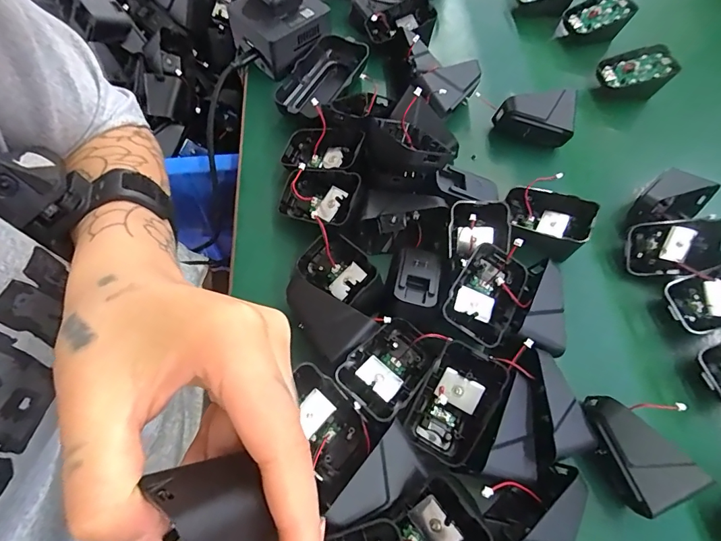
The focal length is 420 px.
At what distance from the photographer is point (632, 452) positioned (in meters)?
0.246

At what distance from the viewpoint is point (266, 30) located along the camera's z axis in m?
0.388

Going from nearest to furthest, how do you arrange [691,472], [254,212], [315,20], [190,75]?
[691,472]
[254,212]
[315,20]
[190,75]

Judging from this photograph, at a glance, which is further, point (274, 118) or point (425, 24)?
point (425, 24)

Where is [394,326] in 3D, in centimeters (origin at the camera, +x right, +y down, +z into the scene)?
(2.5, 4.0, 30.0)

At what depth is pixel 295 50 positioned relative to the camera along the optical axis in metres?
0.413

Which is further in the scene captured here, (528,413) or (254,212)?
(254,212)

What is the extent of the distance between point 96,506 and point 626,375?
363 millimetres

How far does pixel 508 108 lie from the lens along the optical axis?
0.376 metres

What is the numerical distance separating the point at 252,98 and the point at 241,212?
123mm

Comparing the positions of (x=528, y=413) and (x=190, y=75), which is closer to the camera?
(x=528, y=413)

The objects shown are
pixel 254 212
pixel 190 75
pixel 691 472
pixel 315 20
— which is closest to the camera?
pixel 691 472

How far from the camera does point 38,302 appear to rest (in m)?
0.196

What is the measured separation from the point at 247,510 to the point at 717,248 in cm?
38.7

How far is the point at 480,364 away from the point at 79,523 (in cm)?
21.7

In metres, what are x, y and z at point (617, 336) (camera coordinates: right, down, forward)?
(0.214, 0.055, 0.350)

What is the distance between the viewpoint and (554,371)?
0.267m

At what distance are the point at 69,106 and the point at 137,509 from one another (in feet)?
0.780

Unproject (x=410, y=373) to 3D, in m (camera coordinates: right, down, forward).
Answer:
(0.034, 0.070, 0.286)

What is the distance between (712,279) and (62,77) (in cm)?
46.7

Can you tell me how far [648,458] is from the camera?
0.244 m

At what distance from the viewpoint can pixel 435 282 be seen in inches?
11.91

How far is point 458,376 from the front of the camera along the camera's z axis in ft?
0.910
